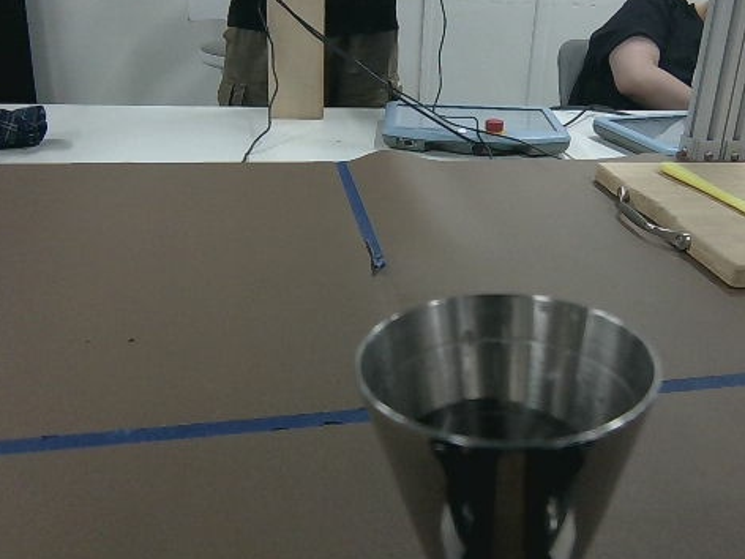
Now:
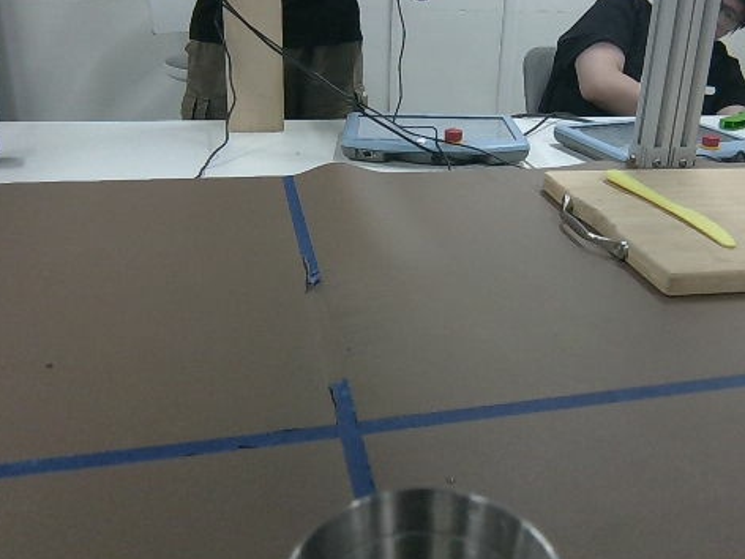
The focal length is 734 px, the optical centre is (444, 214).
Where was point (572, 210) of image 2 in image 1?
[629, 201]
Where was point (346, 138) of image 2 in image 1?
[387, 126]
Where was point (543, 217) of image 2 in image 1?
[599, 207]
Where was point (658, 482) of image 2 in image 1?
[743, 469]
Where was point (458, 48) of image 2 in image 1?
[490, 40]
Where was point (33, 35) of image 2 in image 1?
[71, 20]
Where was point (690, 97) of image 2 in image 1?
[744, 91]
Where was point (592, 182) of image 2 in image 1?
[647, 174]
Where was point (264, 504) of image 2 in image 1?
[356, 478]
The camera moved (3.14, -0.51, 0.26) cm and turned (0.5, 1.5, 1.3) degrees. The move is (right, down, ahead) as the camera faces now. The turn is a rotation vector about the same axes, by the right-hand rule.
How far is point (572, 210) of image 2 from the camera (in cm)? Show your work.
In image 1: (629, 201)
Lens distortion: small
Without the rotation = (629, 201) rotated by (-0.5, -1.5, -1.3) degrees = (608, 204)
Shift in x = 608 - 572 = 36 px
Pixels from centre = 608 - 444 = 164 px
Depth = (focal length * move right - pixels from centre * move ahead) / shift = (734 * 3.14 - 164 * 0.26) / 36 = (2304.76 - 42.64) / 36 = 2262.12 / 36 = 62.8 cm
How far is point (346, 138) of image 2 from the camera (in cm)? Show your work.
In image 1: (387, 126)
Lens distortion: small
Without the rotation = (387, 126) rotated by (-0.5, -1.5, -1.3) degrees = (366, 134)
Shift in x = 366 - 346 = 20 px
Pixels from centre = 366 - 444 = -78 px
Depth = (focal length * move right - pixels from centre * move ahead) / shift = (734 * 3.14 - (-78) * 0.26) / 20 = (2304.76 - (-20.28)) / 20 = 2325.04 / 20 = 116.3 cm
